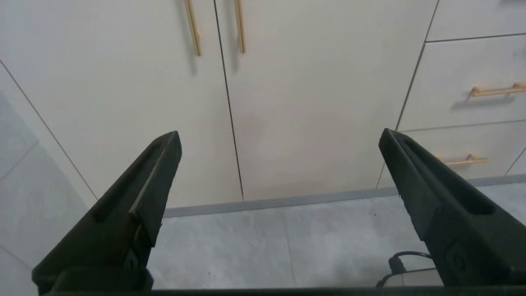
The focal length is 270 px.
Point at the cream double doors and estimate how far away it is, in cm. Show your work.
Pixel: (320, 99)
Opposite edges: (33, 103), (402, 103)
Size in pixels = 402 - 33 = 369 px
Actual size ~ 79.1 cm
Distance from the camera = focal length * actual size / size in pixels = 270 * 79.1 / 369 = 57.9 cm
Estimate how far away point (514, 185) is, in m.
0.97
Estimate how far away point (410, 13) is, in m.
0.50
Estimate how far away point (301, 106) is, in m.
0.61
